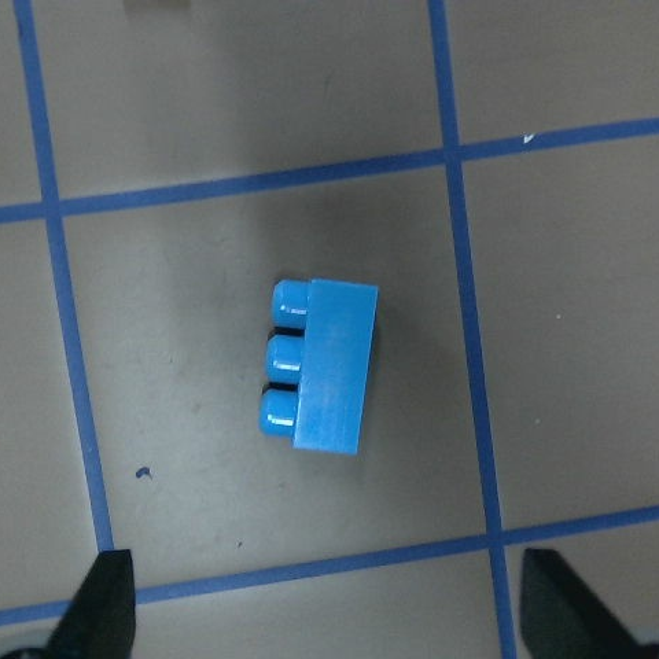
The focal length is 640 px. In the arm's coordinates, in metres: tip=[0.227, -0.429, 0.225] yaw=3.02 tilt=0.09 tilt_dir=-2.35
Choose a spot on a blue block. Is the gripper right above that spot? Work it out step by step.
Blue block: pixel (323, 363)
Where the gripper would land: (287, 418)
Gap right in the image ~ 0.020 m
Gap up in the image ~ 0.032 m
Image right, in the arm's axes = (cos(yaw), sin(yaw)) = (cos(3.02), sin(3.02)) = (-0.993, 0.121)
Image up, in the arm's axes = (-sin(yaw), cos(yaw)) = (-0.121, -0.993)
Move = gap right * image right + gap up * image up = 0.020 * (-0.993, 0.121) + 0.032 * (-0.121, -0.993) = (-0.024, -0.029) m
New position = tip + move = (0.227, -0.429) + (-0.024, -0.029) = (0.203, -0.458) m
Length of the move = sqrt((-0.024)**2 + (-0.029)**2) = 0.038 m
Lined up (within 0.02 m)? 0.038 >= 0.02, so no
